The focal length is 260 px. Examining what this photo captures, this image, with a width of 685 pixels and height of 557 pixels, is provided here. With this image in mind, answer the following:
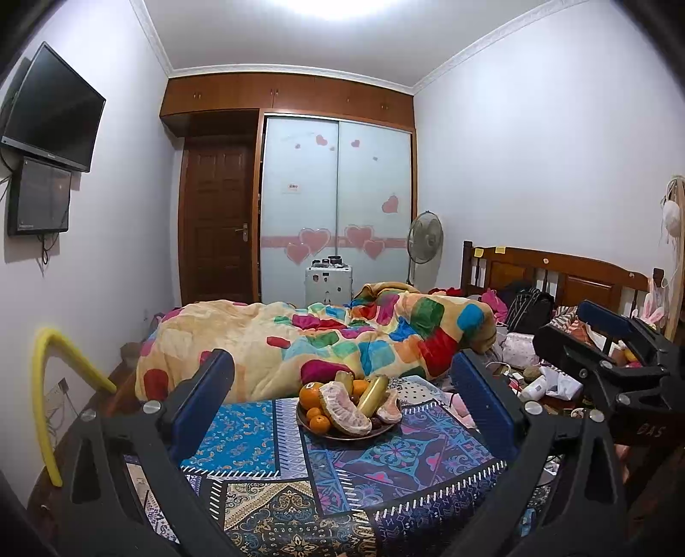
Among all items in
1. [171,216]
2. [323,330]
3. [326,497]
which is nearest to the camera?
[326,497]

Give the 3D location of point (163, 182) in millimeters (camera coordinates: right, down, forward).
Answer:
(-1839, -954, 2107)

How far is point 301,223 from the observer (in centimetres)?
227.2

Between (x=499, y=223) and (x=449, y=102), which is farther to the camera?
(x=449, y=102)

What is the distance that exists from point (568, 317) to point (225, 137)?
3.319m

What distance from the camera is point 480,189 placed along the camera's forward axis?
5.420 ft

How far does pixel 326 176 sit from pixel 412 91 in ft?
4.681

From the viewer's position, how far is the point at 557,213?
1.063 m

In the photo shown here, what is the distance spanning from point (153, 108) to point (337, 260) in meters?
2.213

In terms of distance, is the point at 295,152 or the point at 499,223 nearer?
the point at 499,223

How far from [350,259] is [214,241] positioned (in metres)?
1.497

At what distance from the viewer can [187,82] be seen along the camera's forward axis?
5.479 ft

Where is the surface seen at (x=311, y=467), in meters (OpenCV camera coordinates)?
(-0.046, 0.280, 0.309)

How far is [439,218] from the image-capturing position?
2171mm

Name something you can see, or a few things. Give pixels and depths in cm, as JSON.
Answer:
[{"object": "quilt", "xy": [343, 338], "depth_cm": 91.6}, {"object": "banana", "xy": [373, 395], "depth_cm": 43.3}, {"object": "patterned cloth", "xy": [385, 471], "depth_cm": 30.0}, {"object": "door", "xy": [216, 227], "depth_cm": 258.5}, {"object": "wardrobe", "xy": [336, 206], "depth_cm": 232.6}, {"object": "fan", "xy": [424, 240], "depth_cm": 201.3}]

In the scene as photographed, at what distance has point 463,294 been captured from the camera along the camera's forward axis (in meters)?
1.827

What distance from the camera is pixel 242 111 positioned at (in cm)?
193.6

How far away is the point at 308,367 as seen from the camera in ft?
2.220
